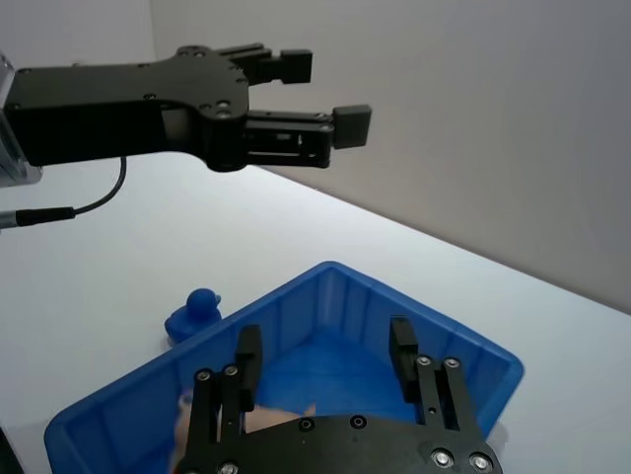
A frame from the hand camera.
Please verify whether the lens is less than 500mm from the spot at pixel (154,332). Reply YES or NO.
YES
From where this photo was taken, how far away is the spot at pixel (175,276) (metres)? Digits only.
0.450
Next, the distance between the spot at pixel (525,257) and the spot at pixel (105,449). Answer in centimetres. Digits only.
48.3
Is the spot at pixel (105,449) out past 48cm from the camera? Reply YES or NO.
NO
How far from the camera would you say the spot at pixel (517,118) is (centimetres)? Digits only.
44.3
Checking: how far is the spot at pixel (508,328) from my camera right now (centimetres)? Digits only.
39.9
